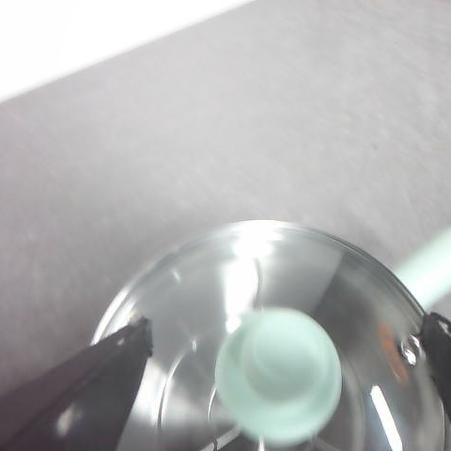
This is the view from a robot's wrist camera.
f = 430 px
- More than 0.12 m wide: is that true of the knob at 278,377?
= No.
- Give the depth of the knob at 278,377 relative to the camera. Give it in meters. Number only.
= 0.146
